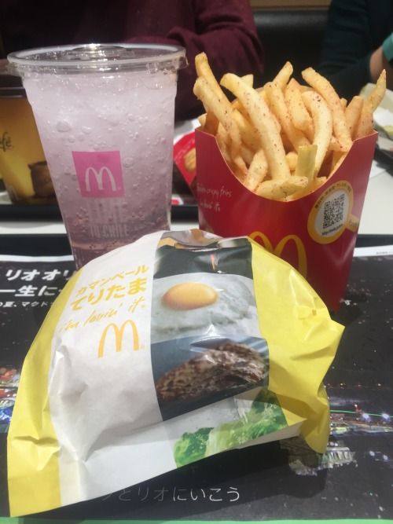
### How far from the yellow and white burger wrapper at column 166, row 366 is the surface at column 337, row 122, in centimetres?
16.1 cm

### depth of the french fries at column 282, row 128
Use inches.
13.3 in

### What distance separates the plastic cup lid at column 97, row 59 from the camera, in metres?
0.355 m

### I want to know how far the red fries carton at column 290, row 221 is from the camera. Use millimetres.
320 mm

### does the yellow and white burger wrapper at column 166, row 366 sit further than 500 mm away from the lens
No

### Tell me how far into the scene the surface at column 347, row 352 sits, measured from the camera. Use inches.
12.9 in

